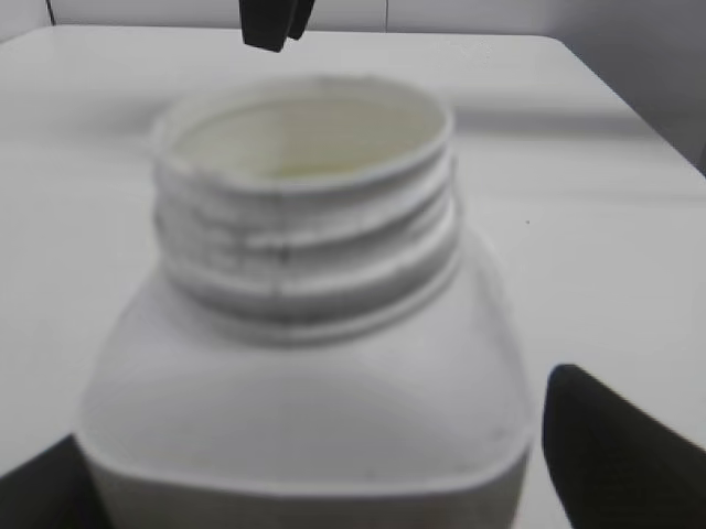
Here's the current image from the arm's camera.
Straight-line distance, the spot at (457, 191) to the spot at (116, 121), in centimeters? 25.3 cm
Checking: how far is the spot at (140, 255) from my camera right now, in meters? 0.255 m
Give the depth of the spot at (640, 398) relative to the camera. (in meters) 0.186 m
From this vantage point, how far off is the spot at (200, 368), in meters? 0.194 m
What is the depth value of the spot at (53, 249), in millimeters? 258 mm
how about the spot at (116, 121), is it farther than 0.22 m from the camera Yes
